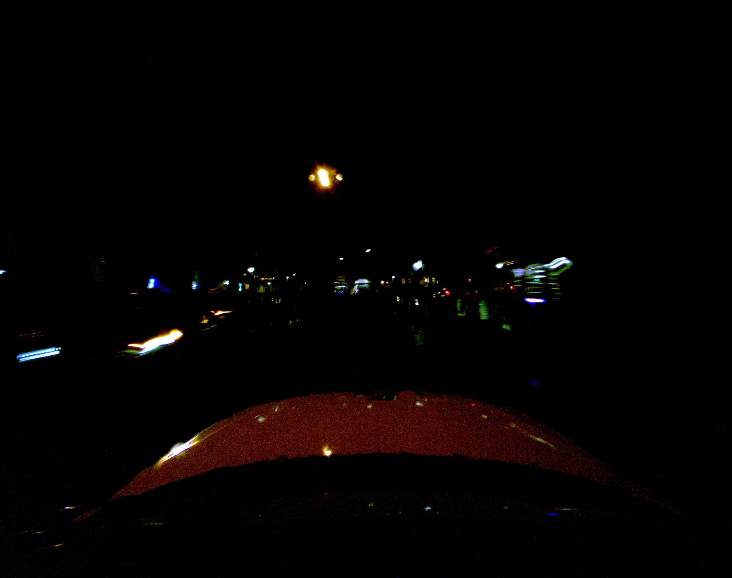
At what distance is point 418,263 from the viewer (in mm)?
22988

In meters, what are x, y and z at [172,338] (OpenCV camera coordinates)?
(-2.95, 0.75, 4.06)

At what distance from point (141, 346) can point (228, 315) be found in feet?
5.28

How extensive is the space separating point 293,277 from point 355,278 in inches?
295

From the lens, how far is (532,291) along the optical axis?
8790mm

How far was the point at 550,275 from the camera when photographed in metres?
7.79

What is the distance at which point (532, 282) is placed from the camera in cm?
866

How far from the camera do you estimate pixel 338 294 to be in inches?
1260

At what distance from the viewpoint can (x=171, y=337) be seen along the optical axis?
4.01 metres

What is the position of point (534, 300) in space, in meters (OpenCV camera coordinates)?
(4.95, 0.40, 8.28)

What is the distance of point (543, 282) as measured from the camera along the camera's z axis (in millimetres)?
7806

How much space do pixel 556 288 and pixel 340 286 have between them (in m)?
25.9

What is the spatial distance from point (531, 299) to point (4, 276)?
1588 centimetres

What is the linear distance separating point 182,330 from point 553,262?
8861 millimetres

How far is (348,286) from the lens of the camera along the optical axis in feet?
105

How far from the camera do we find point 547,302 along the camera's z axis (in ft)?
25.2

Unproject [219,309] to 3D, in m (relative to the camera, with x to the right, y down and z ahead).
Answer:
(-2.85, 0.42, 5.15)
